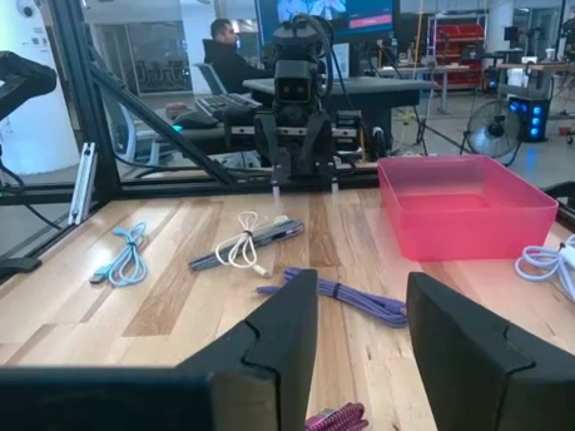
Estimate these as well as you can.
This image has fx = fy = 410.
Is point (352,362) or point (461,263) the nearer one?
point (352,362)

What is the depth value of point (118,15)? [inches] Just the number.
186.4

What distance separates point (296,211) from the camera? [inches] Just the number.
25.7

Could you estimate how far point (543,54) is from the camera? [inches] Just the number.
169.3

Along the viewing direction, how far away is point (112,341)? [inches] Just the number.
15.0

